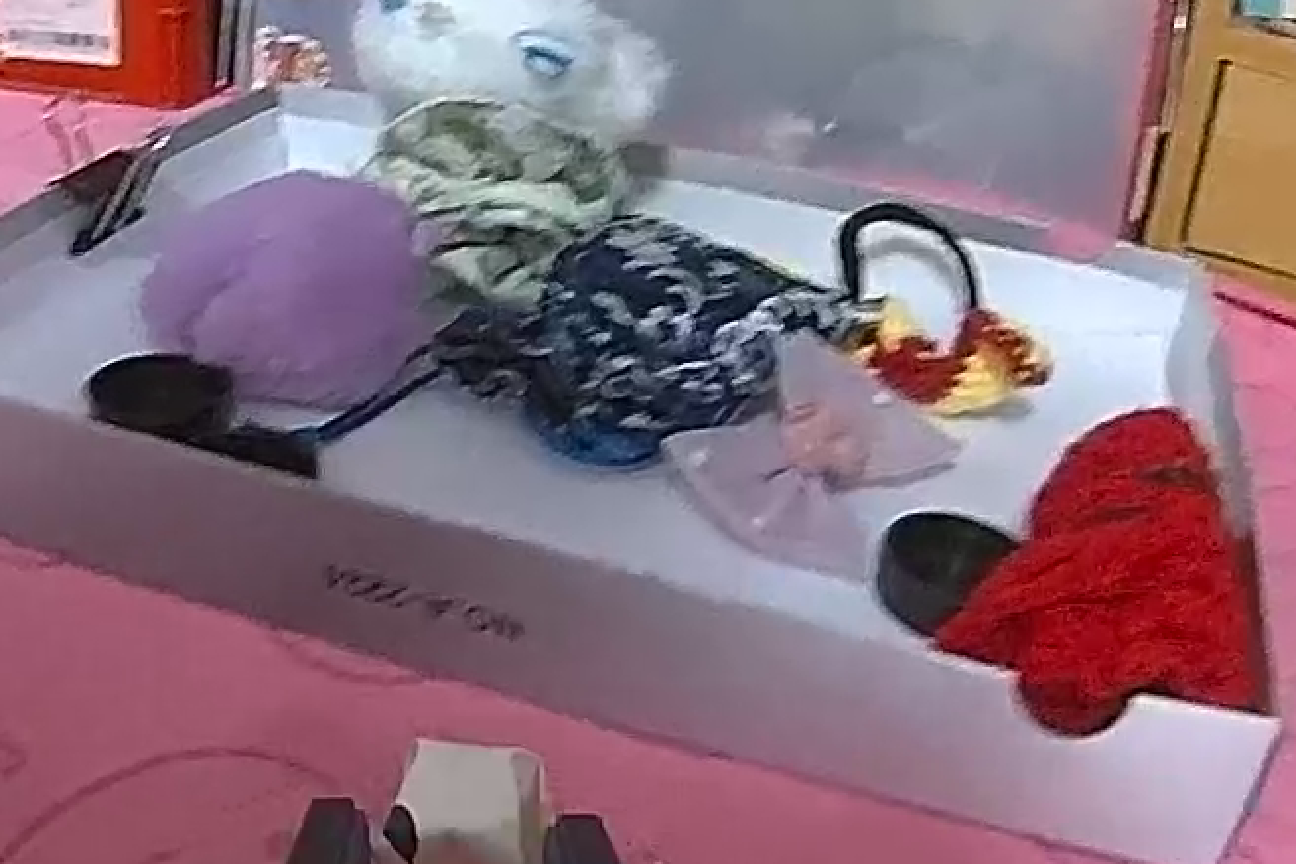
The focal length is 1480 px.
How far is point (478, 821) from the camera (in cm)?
15.0
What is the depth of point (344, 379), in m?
0.343
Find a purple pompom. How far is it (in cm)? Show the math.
Location: (285, 281)
Endpoints: (141, 326), (426, 269)
Span in the image = sqrt((426 - 141)^2 + (326 - 269)^2) = 291 px
True span: about 7.3 cm
Distance = focal length * true span / span in the image = 1480 * 7.3 / 291 = 37.1 cm
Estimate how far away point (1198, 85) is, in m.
0.458
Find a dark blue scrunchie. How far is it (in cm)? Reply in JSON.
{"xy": [649, 350], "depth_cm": 33.6}
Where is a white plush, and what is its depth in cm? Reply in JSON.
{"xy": [511, 44], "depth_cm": 37.4}
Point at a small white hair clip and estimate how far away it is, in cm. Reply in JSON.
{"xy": [472, 823], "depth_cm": 15.0}
